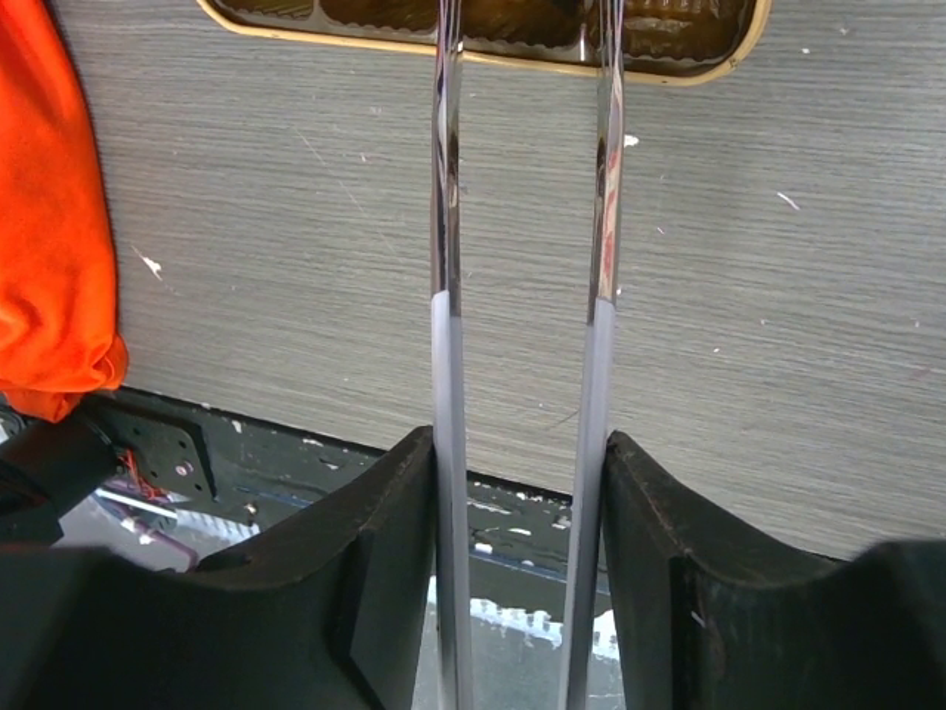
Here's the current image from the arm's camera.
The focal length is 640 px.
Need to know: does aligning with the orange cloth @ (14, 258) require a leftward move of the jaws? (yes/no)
yes
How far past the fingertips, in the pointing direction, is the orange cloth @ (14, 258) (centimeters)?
16.6 cm
